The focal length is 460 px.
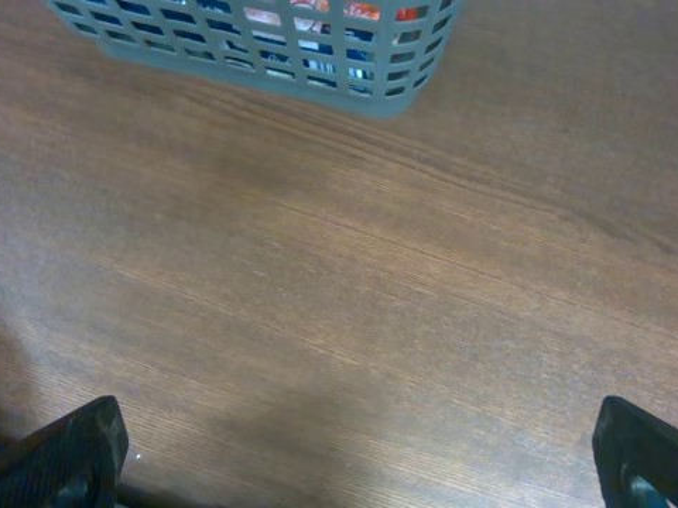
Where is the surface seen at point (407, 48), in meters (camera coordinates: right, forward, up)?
(0.049, 0.325, 0.148)

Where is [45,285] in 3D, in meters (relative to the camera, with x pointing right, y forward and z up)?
(-0.244, 0.393, -0.026)

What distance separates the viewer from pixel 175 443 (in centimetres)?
35.2

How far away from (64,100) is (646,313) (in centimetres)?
56.4

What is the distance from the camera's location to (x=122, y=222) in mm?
409

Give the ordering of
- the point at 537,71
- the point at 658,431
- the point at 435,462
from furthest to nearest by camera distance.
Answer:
1. the point at 537,71
2. the point at 435,462
3. the point at 658,431

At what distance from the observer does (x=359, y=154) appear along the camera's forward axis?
423 mm

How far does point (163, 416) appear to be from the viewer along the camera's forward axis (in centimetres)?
35.8

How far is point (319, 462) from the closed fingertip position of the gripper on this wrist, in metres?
0.278

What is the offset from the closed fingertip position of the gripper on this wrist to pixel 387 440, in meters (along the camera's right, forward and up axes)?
(0.033, 0.252, -0.108)

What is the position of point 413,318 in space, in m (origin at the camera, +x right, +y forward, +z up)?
(0.061, 0.375, -0.053)

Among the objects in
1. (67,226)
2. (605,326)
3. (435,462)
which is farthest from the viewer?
(67,226)

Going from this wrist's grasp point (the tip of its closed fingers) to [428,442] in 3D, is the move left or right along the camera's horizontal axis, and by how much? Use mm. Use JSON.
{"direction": "right", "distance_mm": 64}

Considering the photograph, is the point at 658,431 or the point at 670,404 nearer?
the point at 658,431

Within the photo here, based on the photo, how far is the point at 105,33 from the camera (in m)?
0.409

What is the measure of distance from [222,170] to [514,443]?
33.6cm

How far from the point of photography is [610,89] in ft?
1.439

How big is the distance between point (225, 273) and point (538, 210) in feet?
0.919

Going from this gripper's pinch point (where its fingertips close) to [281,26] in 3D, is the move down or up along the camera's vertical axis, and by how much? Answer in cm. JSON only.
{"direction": "up", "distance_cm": 19.8}

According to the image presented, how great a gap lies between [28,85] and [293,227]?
302 mm

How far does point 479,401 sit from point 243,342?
0.633 feet

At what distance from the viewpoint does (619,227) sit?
0.394 meters

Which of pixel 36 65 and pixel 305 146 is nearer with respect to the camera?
pixel 305 146

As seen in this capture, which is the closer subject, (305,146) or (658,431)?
(658,431)

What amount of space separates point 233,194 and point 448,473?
0.952ft

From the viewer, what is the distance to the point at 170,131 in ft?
1.429

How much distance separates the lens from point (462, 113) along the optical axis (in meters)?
0.434
